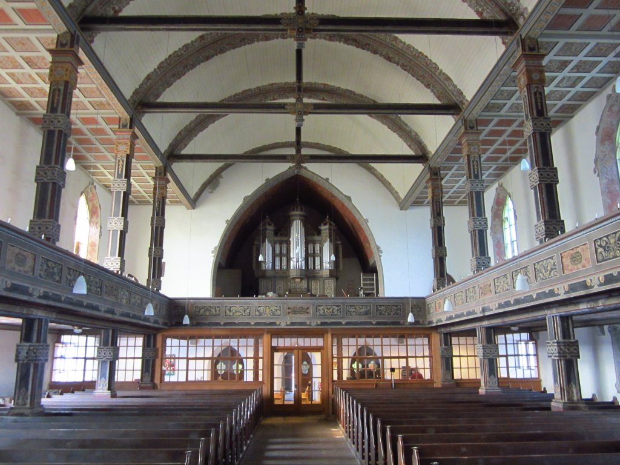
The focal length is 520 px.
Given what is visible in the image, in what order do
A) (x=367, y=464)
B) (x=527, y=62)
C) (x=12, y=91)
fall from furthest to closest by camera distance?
1. (x=12, y=91)
2. (x=527, y=62)
3. (x=367, y=464)

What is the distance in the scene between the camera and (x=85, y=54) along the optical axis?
11156 millimetres

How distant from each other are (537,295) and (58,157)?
369 inches

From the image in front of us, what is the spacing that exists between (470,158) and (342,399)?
7.30 metres

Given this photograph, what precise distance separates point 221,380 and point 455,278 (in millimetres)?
10917

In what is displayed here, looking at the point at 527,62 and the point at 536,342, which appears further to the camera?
the point at 536,342

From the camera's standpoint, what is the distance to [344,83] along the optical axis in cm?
1827

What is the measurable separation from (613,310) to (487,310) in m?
2.69

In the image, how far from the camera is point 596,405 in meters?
9.74

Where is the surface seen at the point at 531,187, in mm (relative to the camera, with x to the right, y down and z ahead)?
(4406, -884, 10359)

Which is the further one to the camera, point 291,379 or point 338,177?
point 338,177

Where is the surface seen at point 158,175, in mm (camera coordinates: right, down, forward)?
(-5187, -1936, 17844)

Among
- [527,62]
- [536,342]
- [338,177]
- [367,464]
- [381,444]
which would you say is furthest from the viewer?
[338,177]

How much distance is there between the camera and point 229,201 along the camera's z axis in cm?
2320

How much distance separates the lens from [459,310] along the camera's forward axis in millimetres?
14117

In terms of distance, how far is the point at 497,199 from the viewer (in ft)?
67.7

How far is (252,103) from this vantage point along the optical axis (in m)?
14.5

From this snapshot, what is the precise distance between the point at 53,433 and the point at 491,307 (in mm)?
9040

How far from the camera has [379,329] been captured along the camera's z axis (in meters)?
18.2

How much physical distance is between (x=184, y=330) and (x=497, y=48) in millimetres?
13051

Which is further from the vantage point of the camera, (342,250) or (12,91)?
(342,250)

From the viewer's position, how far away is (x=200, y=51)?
14.8 meters

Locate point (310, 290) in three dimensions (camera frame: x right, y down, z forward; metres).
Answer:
(0.01, 2.66, 23.80)
